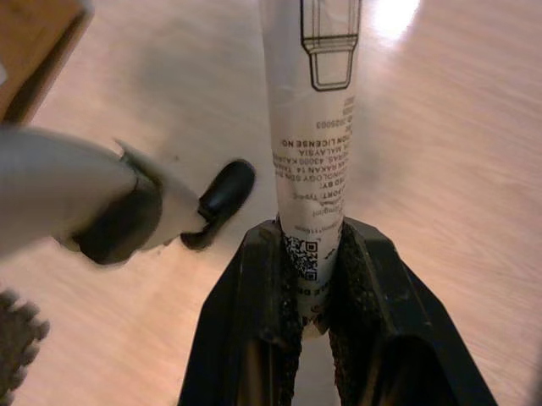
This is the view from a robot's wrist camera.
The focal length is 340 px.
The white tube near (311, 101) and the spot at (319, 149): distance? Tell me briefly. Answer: Just about 9 millimetres.
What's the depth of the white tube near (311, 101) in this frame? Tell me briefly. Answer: Roughly 62 millimetres from the viewpoint.
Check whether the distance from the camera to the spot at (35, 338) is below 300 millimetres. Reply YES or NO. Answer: NO
